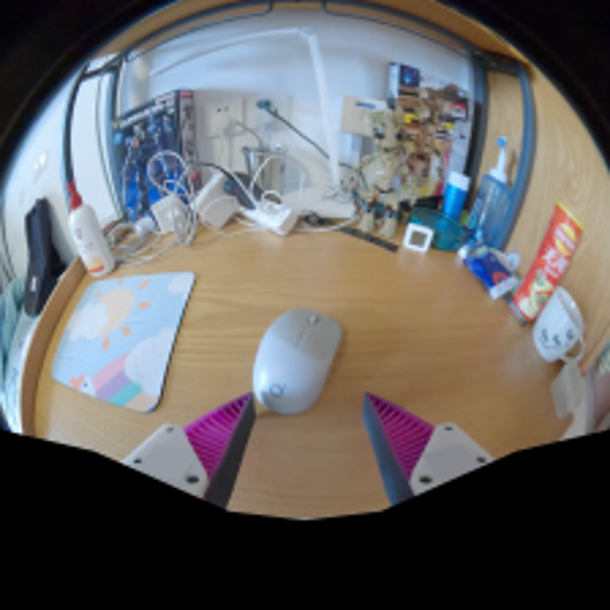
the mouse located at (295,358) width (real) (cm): 6
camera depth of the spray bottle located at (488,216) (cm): 35
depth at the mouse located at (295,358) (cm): 20
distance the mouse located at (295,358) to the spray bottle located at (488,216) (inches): 19
